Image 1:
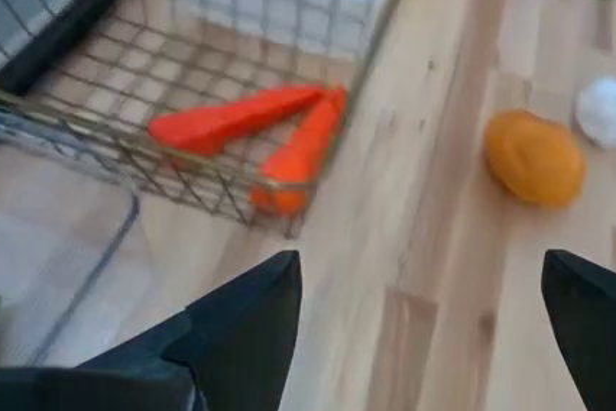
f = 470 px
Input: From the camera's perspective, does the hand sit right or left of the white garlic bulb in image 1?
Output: left
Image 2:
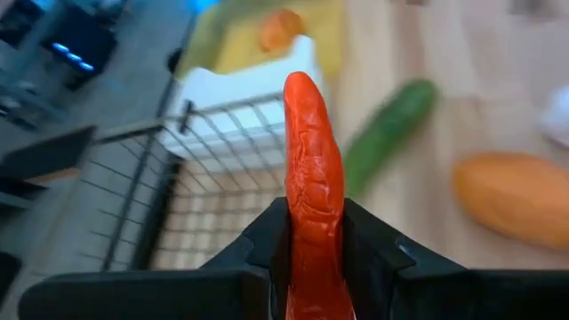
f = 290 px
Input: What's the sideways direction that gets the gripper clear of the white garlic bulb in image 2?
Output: left
